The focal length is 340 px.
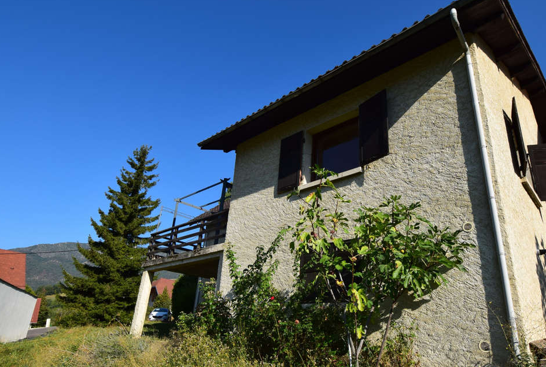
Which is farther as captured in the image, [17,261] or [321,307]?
[17,261]

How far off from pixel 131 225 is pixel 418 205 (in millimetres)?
16698

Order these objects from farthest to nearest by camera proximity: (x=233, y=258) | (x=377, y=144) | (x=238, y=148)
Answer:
(x=238, y=148)
(x=233, y=258)
(x=377, y=144)

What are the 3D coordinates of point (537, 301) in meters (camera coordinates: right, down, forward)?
(3.64, 1.63, 4.59)

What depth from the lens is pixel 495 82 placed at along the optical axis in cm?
574

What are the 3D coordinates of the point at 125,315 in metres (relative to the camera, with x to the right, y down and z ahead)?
(-6.83, 6.14, 15.88)

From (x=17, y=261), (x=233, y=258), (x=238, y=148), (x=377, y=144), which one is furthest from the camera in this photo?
(x=17, y=261)

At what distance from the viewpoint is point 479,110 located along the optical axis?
15.8 feet

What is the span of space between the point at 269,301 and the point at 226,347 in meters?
0.95

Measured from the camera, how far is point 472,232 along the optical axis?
4.35 meters

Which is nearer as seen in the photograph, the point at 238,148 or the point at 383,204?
the point at 383,204

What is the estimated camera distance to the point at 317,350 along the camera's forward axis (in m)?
4.45

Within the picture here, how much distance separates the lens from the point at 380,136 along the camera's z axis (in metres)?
5.85

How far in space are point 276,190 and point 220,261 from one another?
7.40 feet

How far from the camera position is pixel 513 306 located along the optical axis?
3769 mm

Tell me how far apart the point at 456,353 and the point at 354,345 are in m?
1.19

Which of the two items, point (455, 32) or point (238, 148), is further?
point (238, 148)

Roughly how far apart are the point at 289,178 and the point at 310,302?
2587 mm

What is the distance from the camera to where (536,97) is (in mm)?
7845

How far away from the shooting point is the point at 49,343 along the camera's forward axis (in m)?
9.43

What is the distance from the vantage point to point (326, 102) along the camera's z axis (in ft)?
23.6

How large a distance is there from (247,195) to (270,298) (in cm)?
306

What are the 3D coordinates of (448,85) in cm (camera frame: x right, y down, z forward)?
(276, -154, 535)
